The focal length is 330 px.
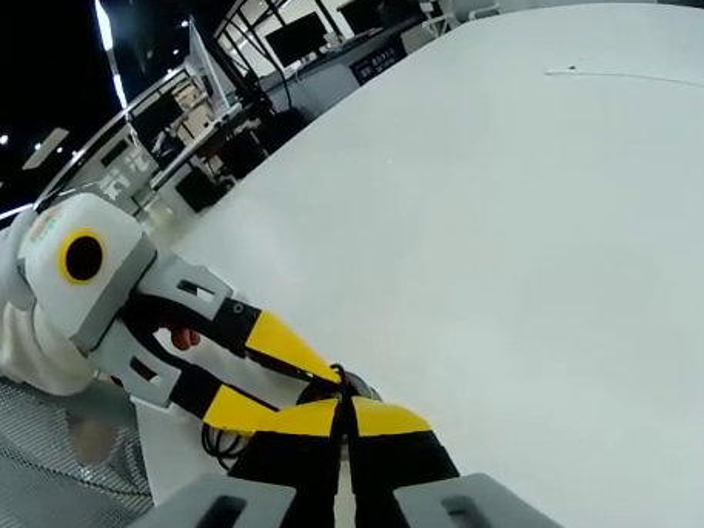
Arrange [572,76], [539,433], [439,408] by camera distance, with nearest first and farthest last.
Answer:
[539,433], [439,408], [572,76]

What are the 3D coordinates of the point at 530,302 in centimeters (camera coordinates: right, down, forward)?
(8.8, 2.0, 14.3)

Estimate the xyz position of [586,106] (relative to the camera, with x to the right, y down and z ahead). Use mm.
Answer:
(221, -141, 218)

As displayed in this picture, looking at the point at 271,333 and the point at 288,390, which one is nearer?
the point at 271,333

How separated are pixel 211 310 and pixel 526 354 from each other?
151mm

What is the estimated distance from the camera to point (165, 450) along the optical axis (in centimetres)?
18.7

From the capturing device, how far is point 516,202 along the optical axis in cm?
19.3

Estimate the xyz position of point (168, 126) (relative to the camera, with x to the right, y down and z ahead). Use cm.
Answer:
(-214.7, -159.4, 314.2)

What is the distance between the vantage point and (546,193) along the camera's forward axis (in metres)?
0.18

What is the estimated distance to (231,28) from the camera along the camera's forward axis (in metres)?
4.25

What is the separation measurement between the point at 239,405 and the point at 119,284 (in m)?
0.09

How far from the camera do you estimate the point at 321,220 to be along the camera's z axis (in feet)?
1.00

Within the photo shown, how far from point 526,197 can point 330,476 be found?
0.20 metres

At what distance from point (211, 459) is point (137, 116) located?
3952 mm

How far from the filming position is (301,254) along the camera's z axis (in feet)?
0.93

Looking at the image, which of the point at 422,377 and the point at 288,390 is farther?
the point at 288,390

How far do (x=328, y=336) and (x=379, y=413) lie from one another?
10.4cm

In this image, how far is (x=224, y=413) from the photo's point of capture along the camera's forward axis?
12.5 centimetres

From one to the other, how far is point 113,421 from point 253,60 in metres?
5.57

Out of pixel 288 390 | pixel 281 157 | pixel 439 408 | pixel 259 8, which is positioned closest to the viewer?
pixel 439 408

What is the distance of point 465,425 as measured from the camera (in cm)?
12.0

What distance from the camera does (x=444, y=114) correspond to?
1.127ft

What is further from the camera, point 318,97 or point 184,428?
point 318,97
